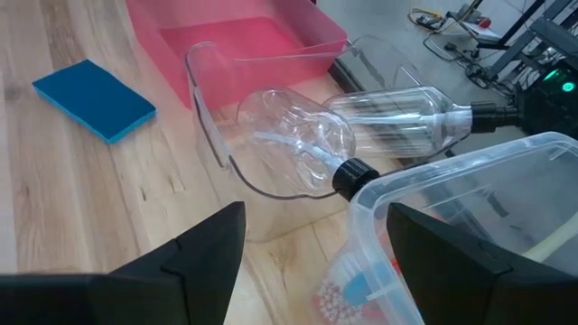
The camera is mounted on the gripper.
For the fingertips to be even with the blue sponge seen at (81, 88), the arm must advance 22.4 cm.
Viewed through the wrist-mounted camera, the blue sponge seen at (81, 88) is displaced vertically from the gripper's boresight by 2.3 cm up.
The lateral shift required before the jaws line up with the blue sponge seen at (81, 88) is 23.4 cm left.
